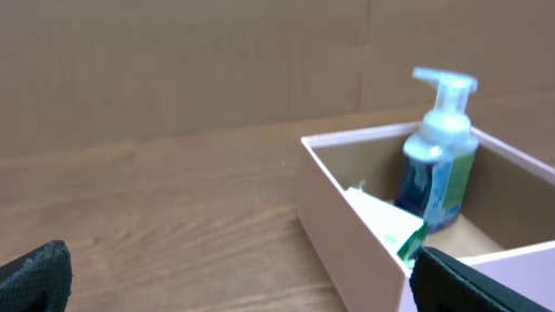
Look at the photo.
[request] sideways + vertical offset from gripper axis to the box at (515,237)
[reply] Right: 25.6 centimeters and down: 15.5 centimeters.
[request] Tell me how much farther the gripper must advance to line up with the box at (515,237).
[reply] ~17.9 centimeters.
